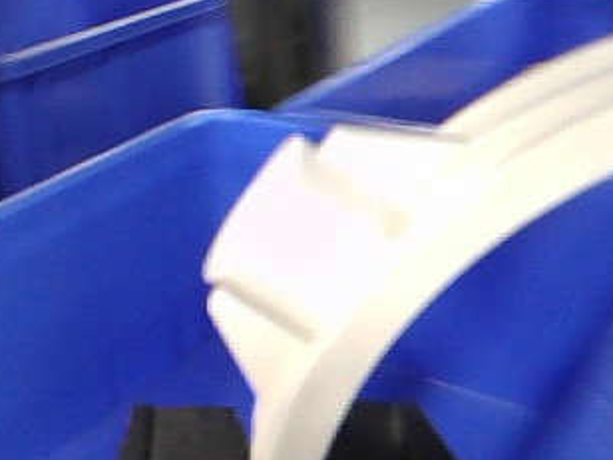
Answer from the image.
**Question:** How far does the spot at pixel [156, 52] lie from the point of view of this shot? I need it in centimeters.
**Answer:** 93.1

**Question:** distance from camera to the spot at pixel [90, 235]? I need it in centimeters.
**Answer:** 56.1

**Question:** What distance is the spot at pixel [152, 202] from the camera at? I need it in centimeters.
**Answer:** 60.4

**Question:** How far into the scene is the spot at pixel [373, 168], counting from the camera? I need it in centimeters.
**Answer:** 11.4

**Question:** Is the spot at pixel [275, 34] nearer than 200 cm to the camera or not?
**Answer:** Yes.

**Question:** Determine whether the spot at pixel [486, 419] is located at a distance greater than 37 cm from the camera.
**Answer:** Yes.

